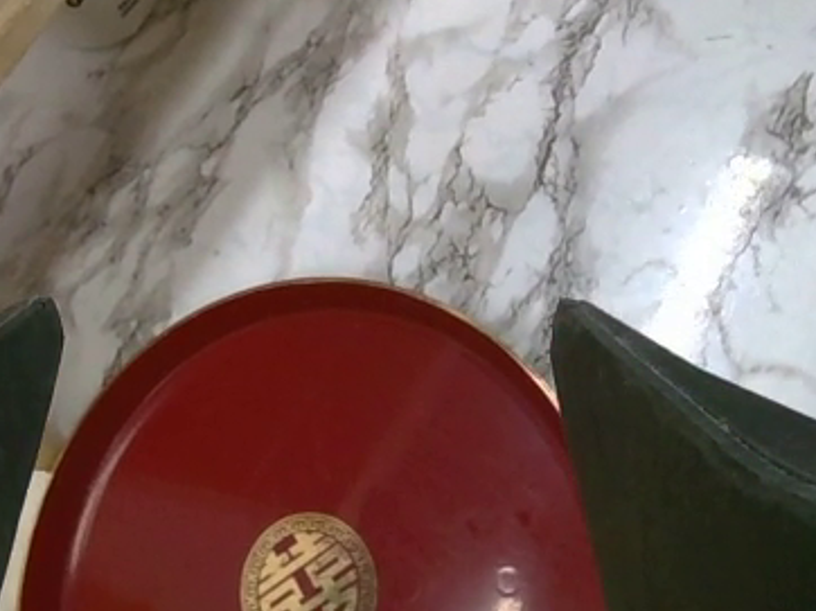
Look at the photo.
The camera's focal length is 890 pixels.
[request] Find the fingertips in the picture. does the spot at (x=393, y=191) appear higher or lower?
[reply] Higher
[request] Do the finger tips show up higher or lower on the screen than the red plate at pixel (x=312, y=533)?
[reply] Higher
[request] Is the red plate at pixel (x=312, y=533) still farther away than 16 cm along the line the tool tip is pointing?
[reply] No
